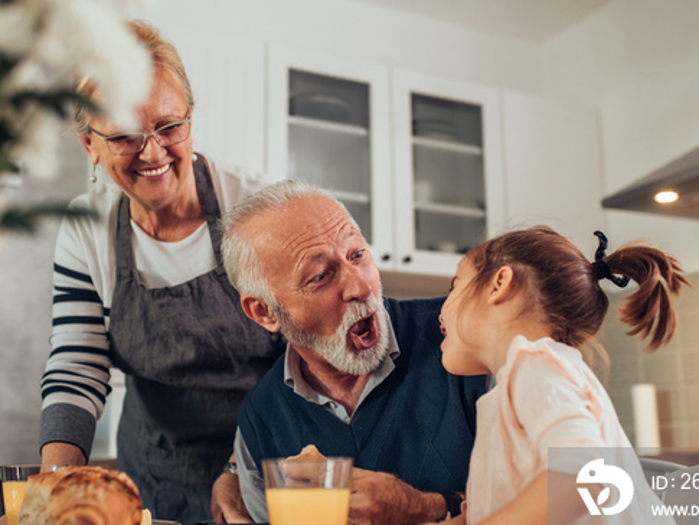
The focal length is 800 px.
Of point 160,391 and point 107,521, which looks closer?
point 107,521

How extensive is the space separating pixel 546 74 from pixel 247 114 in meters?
1.87

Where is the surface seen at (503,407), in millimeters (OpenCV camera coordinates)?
(192, 181, 1011)

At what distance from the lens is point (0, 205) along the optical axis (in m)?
0.43

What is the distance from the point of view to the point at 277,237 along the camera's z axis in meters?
1.53

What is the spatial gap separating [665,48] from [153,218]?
275 centimetres

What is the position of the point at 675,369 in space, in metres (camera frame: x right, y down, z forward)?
(1.35, 0.45, 3.40)

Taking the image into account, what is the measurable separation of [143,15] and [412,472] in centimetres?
245

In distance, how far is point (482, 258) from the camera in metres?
1.37

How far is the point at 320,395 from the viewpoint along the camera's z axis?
150 cm

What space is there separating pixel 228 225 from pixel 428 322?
0.46 metres

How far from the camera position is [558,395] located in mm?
905

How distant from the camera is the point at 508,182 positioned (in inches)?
150

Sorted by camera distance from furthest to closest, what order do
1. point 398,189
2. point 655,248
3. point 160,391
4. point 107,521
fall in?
1. point 398,189
2. point 160,391
3. point 655,248
4. point 107,521

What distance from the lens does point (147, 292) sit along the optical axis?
1.78 metres

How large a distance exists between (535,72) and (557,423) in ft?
12.3

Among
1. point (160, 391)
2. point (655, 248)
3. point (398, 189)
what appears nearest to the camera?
point (655, 248)

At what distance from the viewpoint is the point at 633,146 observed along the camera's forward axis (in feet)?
12.5

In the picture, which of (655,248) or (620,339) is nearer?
(655,248)

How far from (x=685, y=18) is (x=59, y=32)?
11.9 feet

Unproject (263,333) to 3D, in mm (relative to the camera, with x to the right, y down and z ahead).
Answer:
(-191, 157, 1766)

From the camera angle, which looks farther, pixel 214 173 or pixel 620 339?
pixel 620 339

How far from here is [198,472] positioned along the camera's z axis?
185cm
